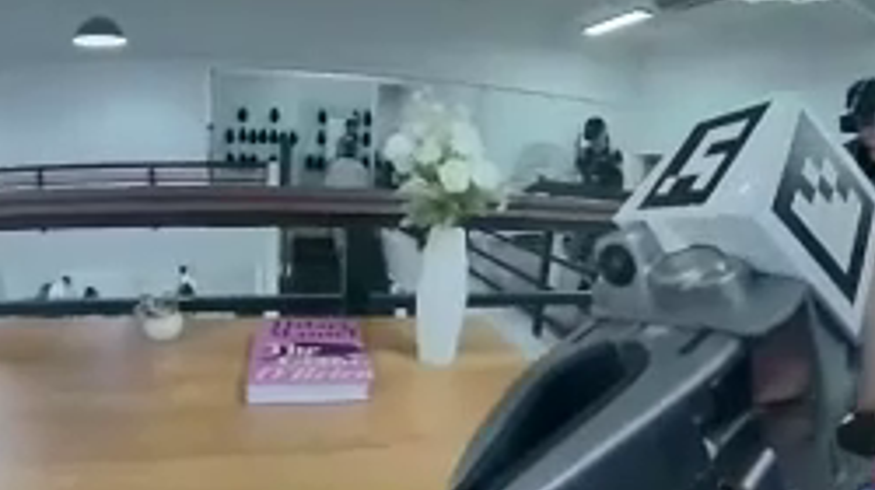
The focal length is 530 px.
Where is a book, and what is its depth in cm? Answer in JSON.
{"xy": [306, 355], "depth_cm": 72.9}
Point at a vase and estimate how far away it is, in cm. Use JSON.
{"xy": [446, 281], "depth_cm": 77.5}
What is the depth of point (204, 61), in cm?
527.5
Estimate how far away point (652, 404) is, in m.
0.148
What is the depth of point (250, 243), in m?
5.800
